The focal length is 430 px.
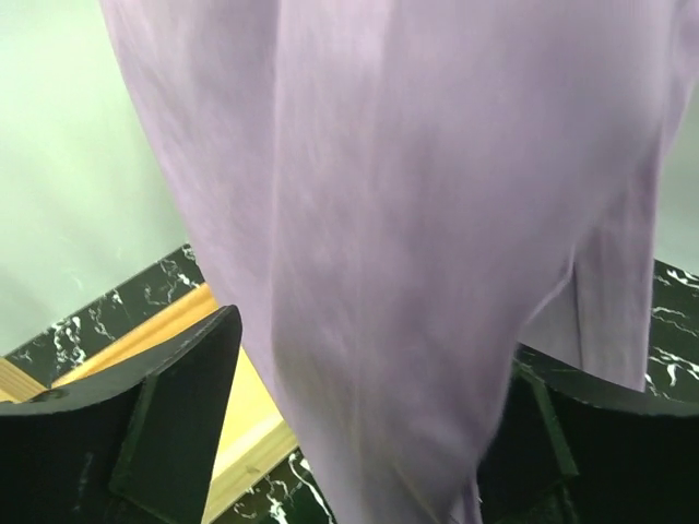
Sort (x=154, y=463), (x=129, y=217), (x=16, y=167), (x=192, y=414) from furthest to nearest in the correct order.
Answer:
(x=129, y=217) > (x=16, y=167) > (x=192, y=414) > (x=154, y=463)

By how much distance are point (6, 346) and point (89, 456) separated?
0.72 metres

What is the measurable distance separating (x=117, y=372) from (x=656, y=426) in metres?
0.09

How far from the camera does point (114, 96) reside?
1.807ft

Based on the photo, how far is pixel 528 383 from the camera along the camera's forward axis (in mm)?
86

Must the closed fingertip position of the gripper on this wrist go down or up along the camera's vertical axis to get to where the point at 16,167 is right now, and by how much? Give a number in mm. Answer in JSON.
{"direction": "up", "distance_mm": 141}

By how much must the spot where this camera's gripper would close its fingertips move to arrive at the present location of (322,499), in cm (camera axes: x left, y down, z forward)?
(2.3, 18.8, 22.5)

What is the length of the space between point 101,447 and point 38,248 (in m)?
0.64

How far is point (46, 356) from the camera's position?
1.938 ft

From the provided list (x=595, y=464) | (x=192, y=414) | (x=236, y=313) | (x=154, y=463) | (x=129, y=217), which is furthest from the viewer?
(x=129, y=217)

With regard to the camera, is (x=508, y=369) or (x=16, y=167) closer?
(x=508, y=369)

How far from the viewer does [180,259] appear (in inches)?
26.89

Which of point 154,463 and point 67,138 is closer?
point 154,463

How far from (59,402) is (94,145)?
0.60 metres

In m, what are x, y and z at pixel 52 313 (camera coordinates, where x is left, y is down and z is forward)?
(0.446, 0.072, 0.630)

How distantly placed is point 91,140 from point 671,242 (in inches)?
28.43

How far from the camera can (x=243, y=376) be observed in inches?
18.99

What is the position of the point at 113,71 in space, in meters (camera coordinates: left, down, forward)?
(0.304, -0.248, 0.538)

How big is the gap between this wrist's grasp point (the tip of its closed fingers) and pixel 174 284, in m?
0.56

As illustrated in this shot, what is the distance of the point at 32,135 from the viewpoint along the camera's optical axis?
20.33 inches

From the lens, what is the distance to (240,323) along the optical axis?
0.15 metres

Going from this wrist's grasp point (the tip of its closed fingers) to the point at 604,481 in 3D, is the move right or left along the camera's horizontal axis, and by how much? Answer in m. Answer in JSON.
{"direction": "right", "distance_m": 0.040}

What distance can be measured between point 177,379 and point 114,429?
0.03 metres

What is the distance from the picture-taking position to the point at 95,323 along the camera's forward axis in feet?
2.03

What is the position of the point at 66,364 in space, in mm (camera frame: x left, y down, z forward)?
(386, 133, 571)

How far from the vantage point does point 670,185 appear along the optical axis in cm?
45.3
